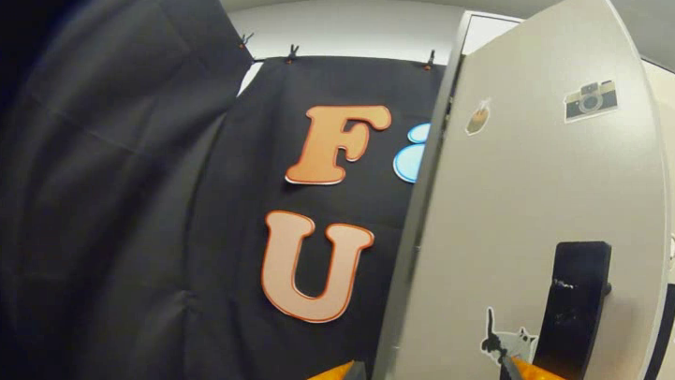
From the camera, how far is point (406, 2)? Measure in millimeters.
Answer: 1417
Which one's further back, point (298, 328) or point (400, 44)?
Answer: point (400, 44)
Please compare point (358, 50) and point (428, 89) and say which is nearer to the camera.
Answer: point (428, 89)
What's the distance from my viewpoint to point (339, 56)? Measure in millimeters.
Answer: 1119
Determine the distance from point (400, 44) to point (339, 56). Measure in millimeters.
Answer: 272
